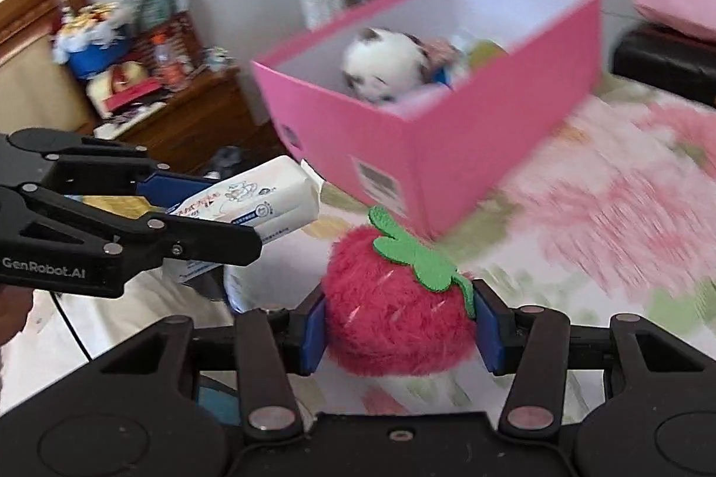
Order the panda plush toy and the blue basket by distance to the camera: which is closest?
panda plush toy
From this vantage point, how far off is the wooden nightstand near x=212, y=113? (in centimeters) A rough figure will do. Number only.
118
